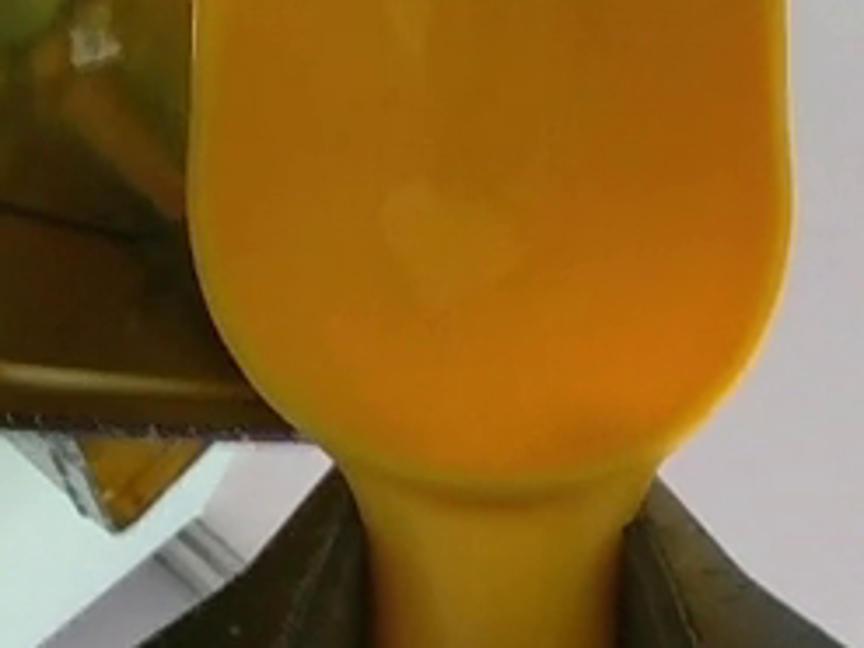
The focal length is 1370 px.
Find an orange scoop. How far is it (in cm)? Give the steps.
Pixel: (491, 68)
Edge pixels: (211, 311), (771, 311)
Size in the image = 771 - 211 = 560 px
True size: about 4.6 cm
Depth = focal length * true size / size in the image = 1370 * 4.6 / 560 = 11.3 cm
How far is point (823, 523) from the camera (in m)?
0.61
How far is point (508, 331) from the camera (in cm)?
11.3
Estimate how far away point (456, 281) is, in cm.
11.4
